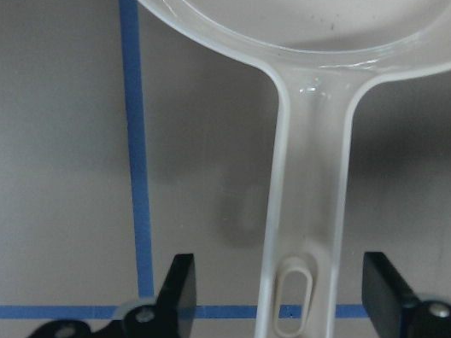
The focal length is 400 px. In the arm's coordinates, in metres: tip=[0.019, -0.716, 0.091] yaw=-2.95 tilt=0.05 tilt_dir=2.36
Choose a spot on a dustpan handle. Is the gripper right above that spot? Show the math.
Dustpan handle: pixel (303, 222)
Going straight down, the gripper lands at: (278, 256)
Offset right in the picture ≈ 0.012 m
Offset up in the picture ≈ 0.013 m
Picture right, in the arm's axes = (cos(yaw), sin(yaw)) = (cos(-2.95), sin(-2.95)) = (-0.982, -0.190)
Picture up, in the arm's axes = (-sin(yaw), cos(yaw)) = (0.190, -0.982)
Move = offset right × picture right + offset up × picture up = 0.012 × (-0.982, -0.190) + 0.013 × (0.190, -0.982) = (-0.009, -0.015) m
Target = tip + move = (0.019, -0.716) + (-0.009, -0.015) = (0.010, -0.731) m
Length of the move = √((-0.009)² + (-0.015)²) = 0.017 m
Lined up (within 0.02 m)? 0.017 < 0.02, so yes
